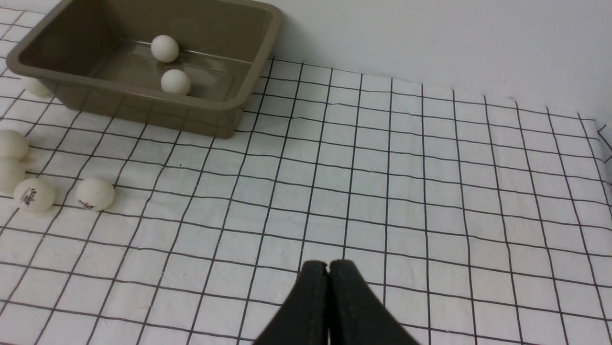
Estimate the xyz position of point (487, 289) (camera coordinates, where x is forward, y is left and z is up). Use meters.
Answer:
(0.479, -0.189, -0.120)

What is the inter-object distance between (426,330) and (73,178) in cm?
44.8

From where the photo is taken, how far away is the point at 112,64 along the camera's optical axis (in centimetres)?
67.2

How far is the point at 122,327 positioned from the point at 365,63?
0.491 metres

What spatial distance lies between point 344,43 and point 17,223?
19.22 inches

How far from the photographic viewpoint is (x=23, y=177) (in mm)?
528

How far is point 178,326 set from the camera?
17.07 inches

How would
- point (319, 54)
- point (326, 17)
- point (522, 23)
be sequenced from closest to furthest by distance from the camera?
point (522, 23), point (326, 17), point (319, 54)

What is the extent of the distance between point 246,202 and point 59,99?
299 millimetres

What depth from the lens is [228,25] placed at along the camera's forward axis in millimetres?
656

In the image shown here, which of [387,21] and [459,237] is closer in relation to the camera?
[459,237]

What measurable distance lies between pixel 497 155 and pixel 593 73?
0.179m

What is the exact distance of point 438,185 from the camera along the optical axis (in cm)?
56.4

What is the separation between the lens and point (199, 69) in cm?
67.7

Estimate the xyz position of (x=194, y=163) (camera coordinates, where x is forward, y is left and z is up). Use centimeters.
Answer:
(56.1, 15.6, 2.2)

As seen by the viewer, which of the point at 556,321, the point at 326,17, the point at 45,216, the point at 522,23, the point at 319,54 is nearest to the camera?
the point at 556,321

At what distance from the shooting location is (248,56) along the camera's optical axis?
0.687 metres

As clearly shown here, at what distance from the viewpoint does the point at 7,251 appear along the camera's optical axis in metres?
0.471

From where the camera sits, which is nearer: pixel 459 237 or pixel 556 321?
pixel 556 321

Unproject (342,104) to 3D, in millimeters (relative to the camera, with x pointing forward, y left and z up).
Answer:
(647, -40, 113)

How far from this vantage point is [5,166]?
52.1 centimetres

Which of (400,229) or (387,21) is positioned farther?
(387,21)

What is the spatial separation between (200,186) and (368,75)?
325mm
